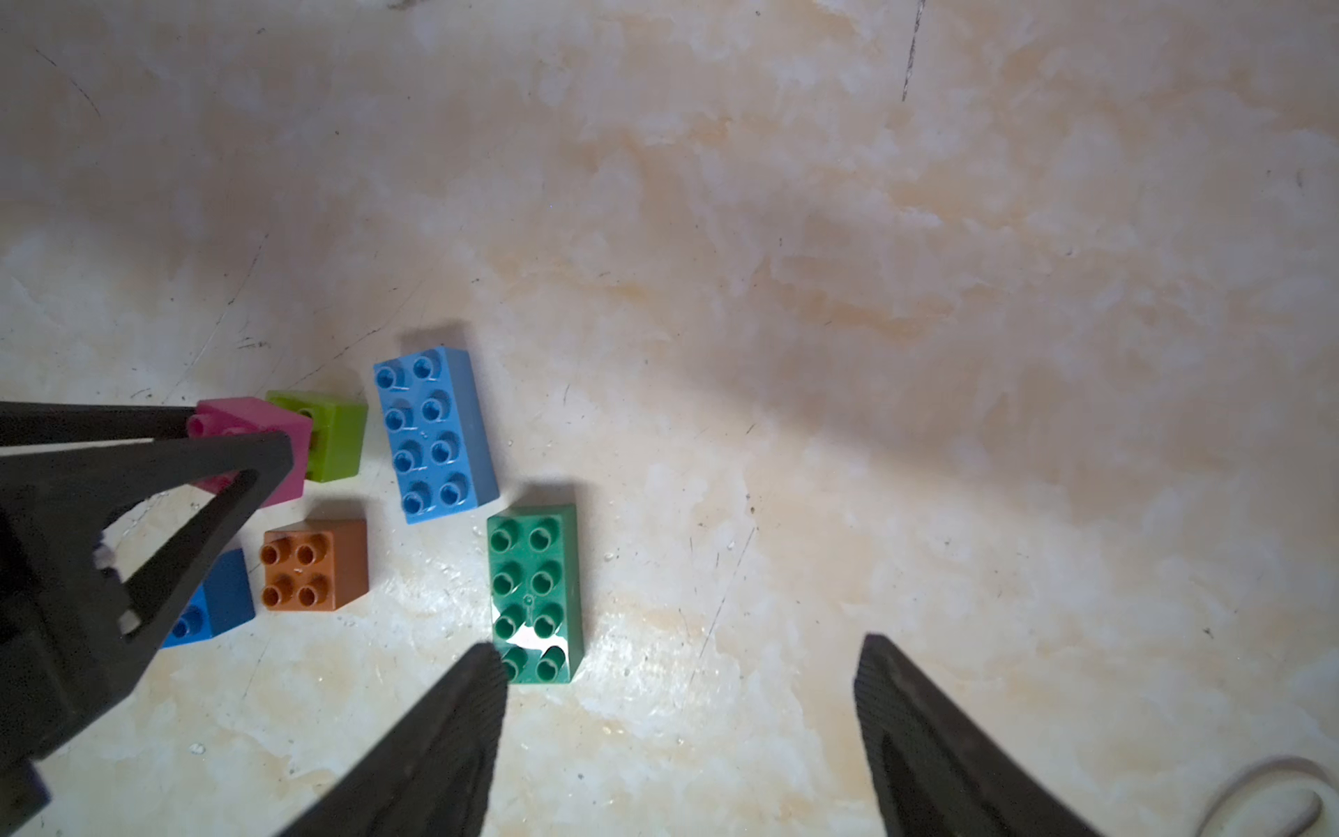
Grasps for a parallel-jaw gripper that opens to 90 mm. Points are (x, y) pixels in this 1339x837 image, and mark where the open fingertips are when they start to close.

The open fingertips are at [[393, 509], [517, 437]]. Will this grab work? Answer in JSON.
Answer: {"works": true}

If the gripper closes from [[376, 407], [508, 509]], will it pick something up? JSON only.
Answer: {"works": false, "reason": "blocked"}

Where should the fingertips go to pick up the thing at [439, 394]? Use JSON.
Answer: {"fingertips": [[386, 448], [503, 419]]}

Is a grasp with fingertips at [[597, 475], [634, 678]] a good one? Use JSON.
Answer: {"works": false, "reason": "misses"}

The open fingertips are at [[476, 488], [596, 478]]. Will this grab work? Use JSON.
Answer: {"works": false, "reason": "slips"}

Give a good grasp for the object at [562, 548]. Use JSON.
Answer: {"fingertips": [[481, 589], [603, 584]]}

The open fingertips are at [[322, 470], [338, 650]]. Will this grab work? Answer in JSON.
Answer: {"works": false, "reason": "blocked"}

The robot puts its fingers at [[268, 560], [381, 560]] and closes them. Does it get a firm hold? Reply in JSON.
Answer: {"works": true}

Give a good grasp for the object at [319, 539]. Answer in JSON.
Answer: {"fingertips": [[241, 559], [410, 568]]}

